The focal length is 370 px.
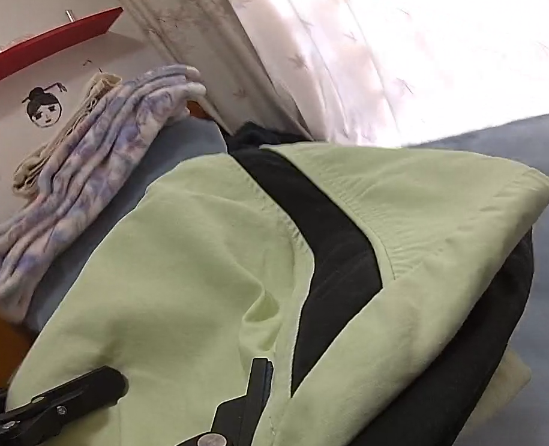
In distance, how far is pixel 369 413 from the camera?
0.059m

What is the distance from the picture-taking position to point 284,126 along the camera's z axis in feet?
5.235

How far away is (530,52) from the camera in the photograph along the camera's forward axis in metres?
0.860

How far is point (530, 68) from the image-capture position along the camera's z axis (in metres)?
0.891

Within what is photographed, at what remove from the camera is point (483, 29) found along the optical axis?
916 mm

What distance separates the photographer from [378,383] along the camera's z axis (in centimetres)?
6.1

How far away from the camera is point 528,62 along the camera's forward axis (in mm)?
883

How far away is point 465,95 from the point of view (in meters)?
1.086
